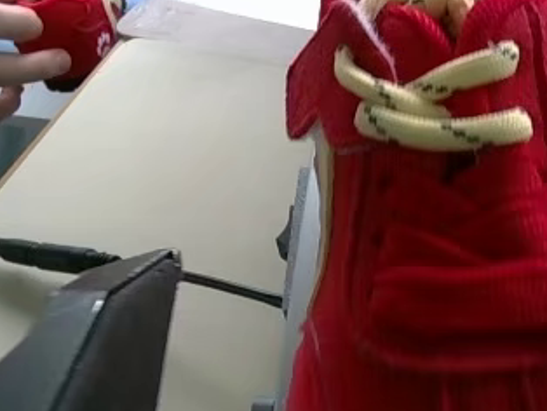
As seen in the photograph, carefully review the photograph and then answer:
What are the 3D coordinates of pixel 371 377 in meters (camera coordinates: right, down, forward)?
(0.015, 0.027, 0.105)

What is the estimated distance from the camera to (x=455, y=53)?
4.27 inches

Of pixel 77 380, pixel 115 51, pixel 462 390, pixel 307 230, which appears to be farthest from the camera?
pixel 115 51

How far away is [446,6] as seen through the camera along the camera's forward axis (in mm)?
112

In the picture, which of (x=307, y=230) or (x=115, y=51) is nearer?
(x=307, y=230)

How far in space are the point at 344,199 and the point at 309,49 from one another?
2.9 centimetres

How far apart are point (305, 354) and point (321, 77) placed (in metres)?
0.047

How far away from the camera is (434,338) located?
3.88 inches

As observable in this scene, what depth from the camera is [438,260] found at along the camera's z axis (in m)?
0.102

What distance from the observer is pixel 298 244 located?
0.175 m

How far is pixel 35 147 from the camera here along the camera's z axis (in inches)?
12.60

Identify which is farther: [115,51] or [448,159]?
[115,51]

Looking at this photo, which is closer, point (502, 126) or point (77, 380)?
point (77, 380)

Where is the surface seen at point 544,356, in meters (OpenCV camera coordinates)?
(0.039, 0.022, 0.094)

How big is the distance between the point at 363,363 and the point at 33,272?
19.1 centimetres

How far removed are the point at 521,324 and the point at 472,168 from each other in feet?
0.082

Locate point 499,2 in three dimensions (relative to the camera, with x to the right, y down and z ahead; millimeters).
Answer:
(36, -33, 109)

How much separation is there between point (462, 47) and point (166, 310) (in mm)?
61

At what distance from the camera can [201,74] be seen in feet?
1.055

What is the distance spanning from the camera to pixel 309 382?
11.2cm

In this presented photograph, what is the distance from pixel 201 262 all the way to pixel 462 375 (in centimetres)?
16.3

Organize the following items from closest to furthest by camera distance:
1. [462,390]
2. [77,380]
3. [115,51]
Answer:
[77,380] < [462,390] < [115,51]

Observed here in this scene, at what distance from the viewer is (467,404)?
0.312 feet
